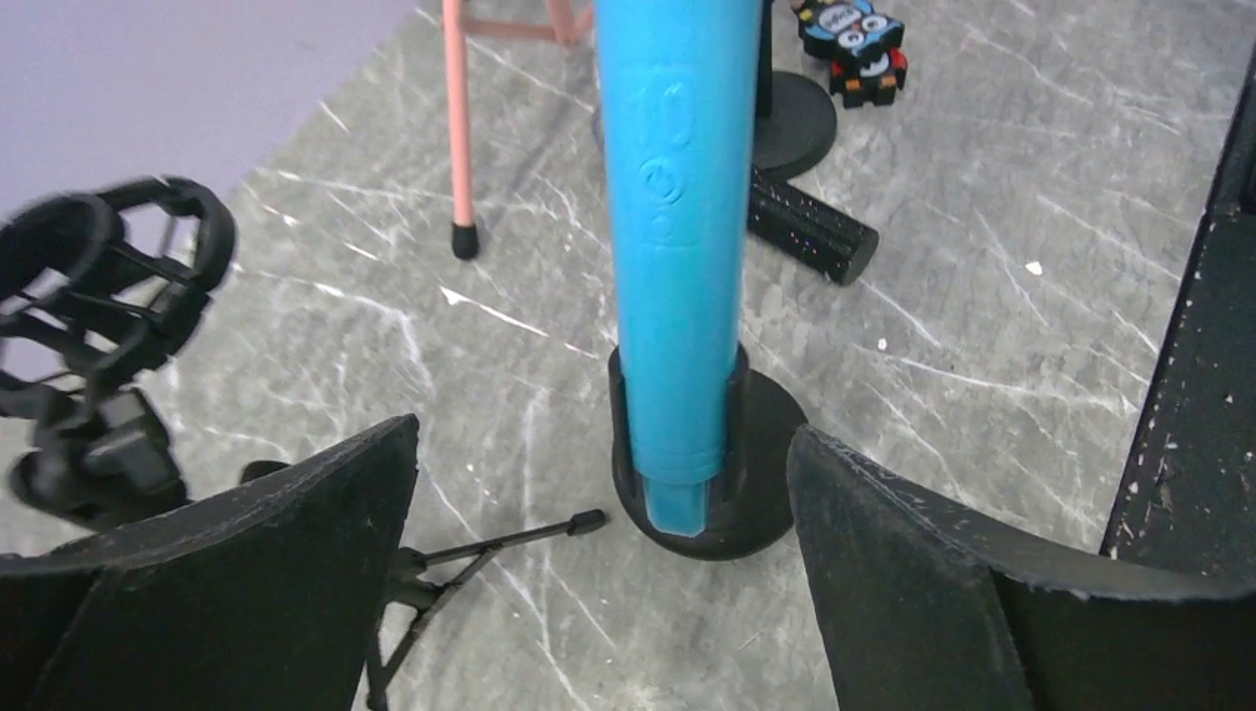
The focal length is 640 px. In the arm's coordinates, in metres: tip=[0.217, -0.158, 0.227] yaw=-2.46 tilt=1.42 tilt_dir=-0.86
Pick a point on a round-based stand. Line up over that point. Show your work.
Round-based stand: pixel (747, 514)
Going straight down, the gripper lands at: (650, 518)
Error right in the image ≈ 0.030 m
Error up in the image ≈ 0.040 m
Image right, in the arm's axes = (cos(yaw), sin(yaw)) = (cos(-2.46), sin(-2.46)) = (-0.777, -0.630)
Image up, in the arm's axes = (-sin(yaw), cos(yaw)) = (0.630, -0.777)
Move = error right · image right + error up · image up = 0.030 · (-0.777, -0.630) + 0.040 · (0.630, -0.777) = (0.002, -0.050) m
Target = tip + move = (0.217, -0.158) + (0.002, -0.050) = (0.219, -0.208) m
Length of the move = √(0.002² + (-0.050)²) = 0.050 m
Lined up already (within 0.02 m)? 0.050 ≥ 0.02, so no
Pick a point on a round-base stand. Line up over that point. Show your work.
Round-base stand: pixel (796, 132)
Going straight down, the gripper lands at: (650, 518)
Error right in the image ≈ 0.089 m
Error up in the image ≈ 0.317 m
Image right, in the arm's axes = (cos(yaw), sin(yaw)) = (cos(-2.46), sin(-2.46)) = (-0.777, -0.630)
Image up, in the arm's axes = (-sin(yaw), cos(yaw)) = (0.630, -0.777)
Move = error right · image right + error up · image up = 0.089 · (-0.777, -0.630) + 0.317 · (0.630, -0.777) = (0.131, -0.302) m
Target = tip + move = (0.217, -0.158) + (0.131, -0.302) = (0.348, -0.460) m
Length of the move = √(0.131² + (-0.302)²) = 0.329 m
Lined up already (within 0.02 m)? 0.329 ≥ 0.02, so no
